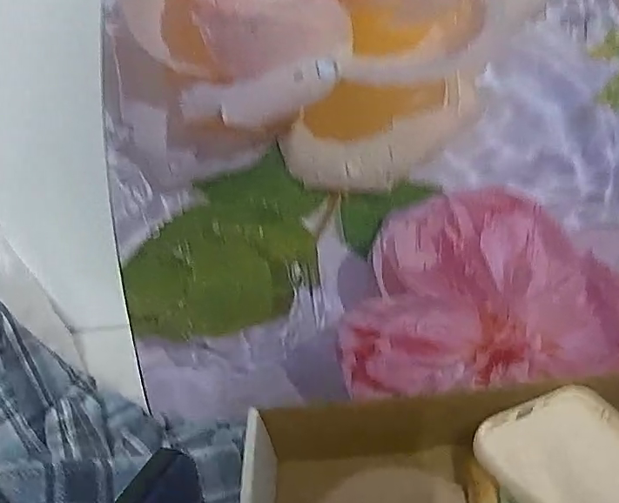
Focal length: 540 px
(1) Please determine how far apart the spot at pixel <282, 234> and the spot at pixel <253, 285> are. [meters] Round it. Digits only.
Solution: 0.03
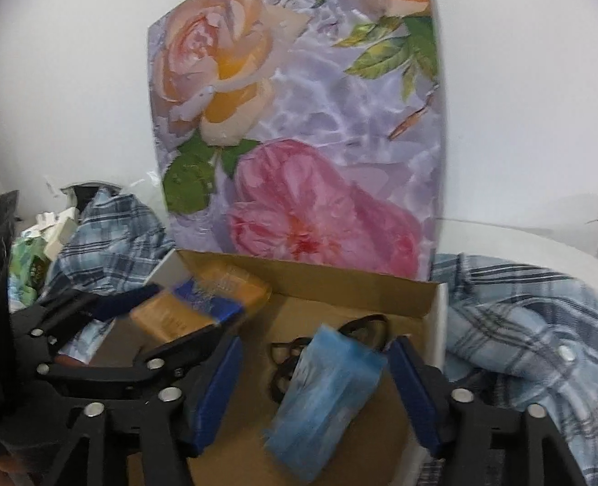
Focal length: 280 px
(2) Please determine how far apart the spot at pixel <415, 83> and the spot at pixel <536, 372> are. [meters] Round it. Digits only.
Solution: 0.18
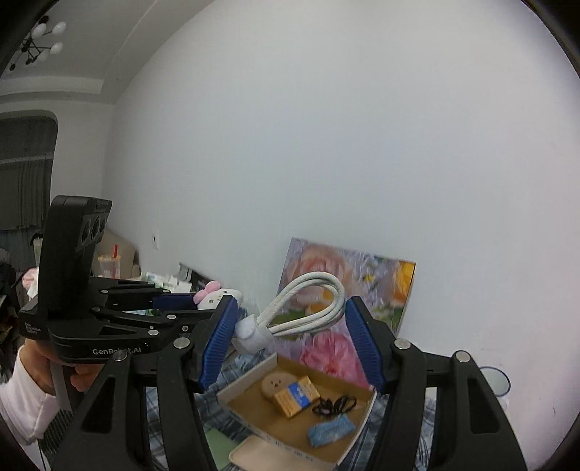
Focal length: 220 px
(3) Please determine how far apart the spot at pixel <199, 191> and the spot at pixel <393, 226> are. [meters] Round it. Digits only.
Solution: 0.67
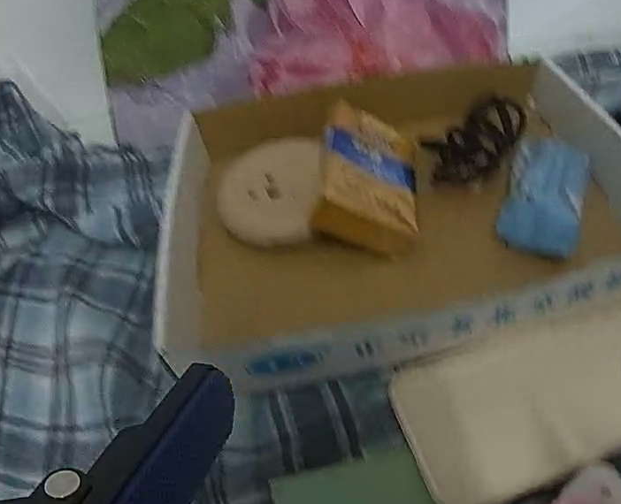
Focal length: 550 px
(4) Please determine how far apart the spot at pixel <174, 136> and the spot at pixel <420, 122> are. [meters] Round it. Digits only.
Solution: 0.18
